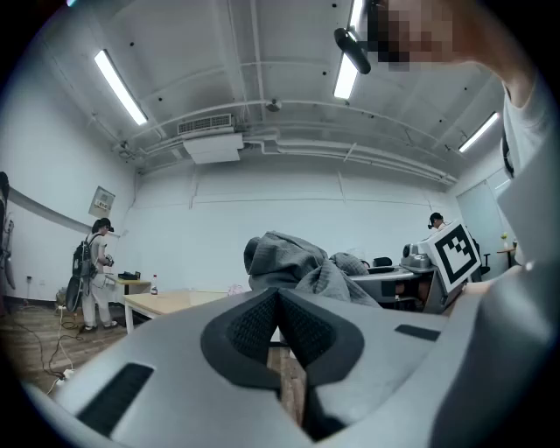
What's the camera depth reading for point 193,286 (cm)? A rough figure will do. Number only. 170
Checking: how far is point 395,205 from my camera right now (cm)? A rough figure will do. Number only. 215
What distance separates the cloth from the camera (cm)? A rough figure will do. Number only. 17
